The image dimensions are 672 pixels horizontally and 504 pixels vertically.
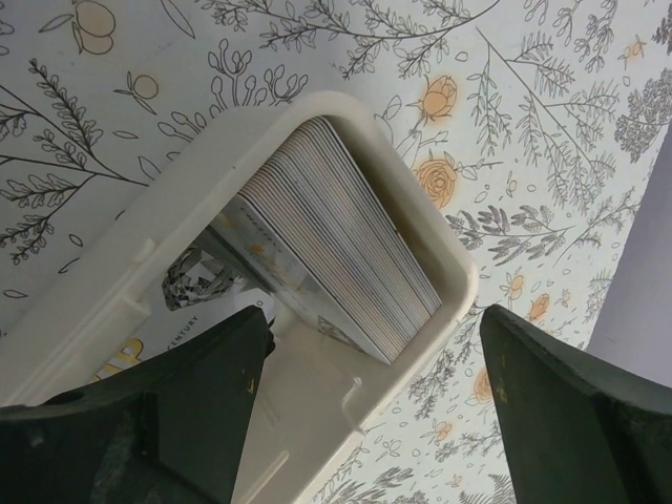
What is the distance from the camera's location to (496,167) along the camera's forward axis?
22.7 centimetres

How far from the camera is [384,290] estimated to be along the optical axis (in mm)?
143

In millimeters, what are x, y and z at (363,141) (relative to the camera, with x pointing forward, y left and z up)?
(120, -8, 29)

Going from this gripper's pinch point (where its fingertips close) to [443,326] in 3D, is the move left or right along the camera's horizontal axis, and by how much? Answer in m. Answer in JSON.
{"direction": "right", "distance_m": 0.026}

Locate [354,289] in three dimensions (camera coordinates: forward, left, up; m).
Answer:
(0.138, -0.006, -0.011)

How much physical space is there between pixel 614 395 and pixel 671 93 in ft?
0.994

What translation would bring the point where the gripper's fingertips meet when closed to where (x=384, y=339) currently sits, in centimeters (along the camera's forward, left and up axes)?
(0.5, -0.5, -1.0)

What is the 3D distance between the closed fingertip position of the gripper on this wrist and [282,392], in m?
0.059

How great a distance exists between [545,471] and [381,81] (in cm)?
14.6

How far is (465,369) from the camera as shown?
0.924 ft

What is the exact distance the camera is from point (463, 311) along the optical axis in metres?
0.159

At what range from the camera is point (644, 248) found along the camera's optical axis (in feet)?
1.078

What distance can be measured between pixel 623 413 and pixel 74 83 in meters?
0.153

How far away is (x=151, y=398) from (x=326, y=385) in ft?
0.329

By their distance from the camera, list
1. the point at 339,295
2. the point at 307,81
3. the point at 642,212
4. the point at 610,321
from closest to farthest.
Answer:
the point at 339,295 → the point at 307,81 → the point at 642,212 → the point at 610,321

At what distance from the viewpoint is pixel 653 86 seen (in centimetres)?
26.8

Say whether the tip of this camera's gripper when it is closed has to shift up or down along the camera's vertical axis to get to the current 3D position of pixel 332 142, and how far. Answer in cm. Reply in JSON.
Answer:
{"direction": "up", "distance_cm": 4.8}

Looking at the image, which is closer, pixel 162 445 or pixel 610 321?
pixel 162 445

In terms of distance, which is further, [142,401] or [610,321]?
[610,321]

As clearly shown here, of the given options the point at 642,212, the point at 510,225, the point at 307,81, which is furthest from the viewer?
the point at 642,212

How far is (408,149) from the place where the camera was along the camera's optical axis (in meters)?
0.197

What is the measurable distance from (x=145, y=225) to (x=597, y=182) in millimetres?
269

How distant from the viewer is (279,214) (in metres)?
0.117

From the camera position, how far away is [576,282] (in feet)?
1.018

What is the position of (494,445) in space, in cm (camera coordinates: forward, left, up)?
(34.0, -12.3, -15.0)

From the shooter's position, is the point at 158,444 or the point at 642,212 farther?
the point at 642,212

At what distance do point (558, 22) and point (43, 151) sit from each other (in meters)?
0.221
